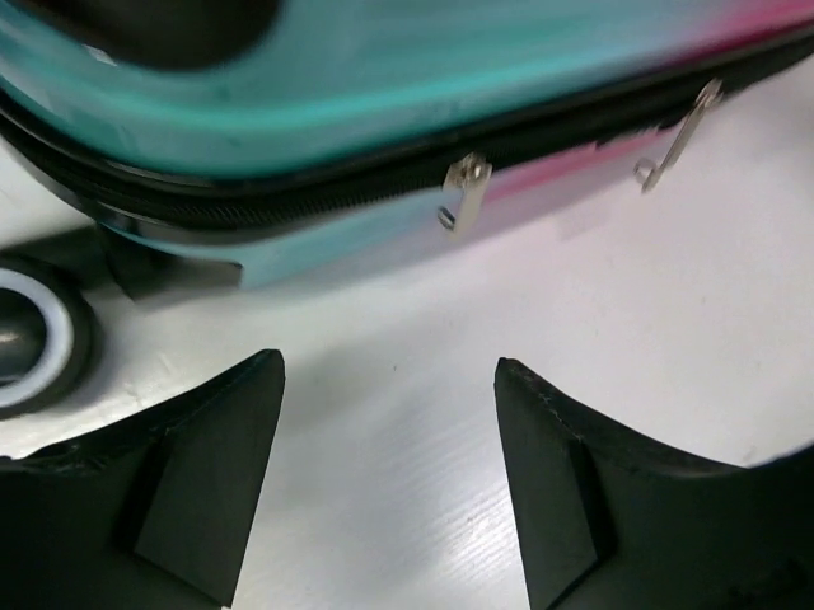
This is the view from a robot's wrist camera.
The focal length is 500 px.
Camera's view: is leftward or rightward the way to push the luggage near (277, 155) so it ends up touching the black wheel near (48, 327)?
Leftward
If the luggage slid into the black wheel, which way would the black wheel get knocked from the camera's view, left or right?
Left
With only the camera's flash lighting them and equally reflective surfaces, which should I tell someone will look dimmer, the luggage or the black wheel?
The black wheel
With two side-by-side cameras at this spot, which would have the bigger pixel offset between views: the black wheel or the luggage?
The luggage
